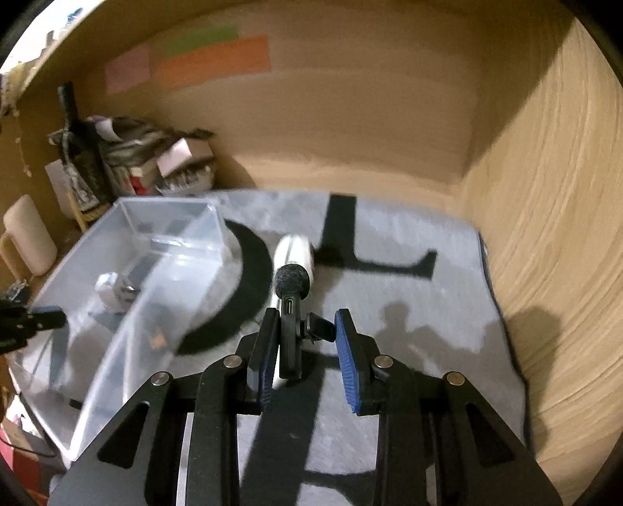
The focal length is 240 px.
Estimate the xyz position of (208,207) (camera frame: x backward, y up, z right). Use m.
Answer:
(-0.215, 0.049, -0.092)

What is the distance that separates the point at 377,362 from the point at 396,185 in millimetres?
354

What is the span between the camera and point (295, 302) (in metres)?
0.126

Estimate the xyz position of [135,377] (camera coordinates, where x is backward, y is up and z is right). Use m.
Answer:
(-0.130, -0.089, -0.126)

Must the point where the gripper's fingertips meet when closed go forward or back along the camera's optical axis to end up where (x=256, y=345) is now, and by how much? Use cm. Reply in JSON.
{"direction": "back", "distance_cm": 4.4}

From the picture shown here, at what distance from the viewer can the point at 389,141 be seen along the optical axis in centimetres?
32.1

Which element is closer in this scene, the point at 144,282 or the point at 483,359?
the point at 483,359

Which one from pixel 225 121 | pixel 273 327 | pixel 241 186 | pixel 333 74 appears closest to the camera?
pixel 273 327

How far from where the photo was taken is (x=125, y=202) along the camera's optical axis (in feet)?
0.797

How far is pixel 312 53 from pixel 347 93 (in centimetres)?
8.0

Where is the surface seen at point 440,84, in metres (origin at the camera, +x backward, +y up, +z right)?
(-0.235, 0.250, 0.194)

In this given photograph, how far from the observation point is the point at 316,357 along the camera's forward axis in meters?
0.186

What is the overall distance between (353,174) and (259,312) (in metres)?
0.271

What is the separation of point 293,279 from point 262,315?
9.9cm

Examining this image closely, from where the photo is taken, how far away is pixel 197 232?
258 millimetres

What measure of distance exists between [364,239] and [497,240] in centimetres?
17.2

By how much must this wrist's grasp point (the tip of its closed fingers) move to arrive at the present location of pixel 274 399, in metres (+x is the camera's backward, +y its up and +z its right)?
(-0.030, -0.071, -0.024)

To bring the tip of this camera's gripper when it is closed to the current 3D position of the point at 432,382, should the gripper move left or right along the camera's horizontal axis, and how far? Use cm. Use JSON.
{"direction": "right", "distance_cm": 4.3}

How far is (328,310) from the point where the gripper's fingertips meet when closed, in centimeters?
9.5

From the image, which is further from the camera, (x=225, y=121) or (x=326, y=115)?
(x=225, y=121)

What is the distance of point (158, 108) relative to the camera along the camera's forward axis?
0.330 metres

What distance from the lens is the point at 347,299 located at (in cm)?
23.0

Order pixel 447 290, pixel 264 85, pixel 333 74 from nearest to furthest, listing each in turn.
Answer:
1. pixel 447 290
2. pixel 333 74
3. pixel 264 85

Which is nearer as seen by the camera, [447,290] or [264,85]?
[447,290]

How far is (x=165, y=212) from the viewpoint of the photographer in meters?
0.242

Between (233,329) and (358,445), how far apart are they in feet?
0.477

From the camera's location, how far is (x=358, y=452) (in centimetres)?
12.5
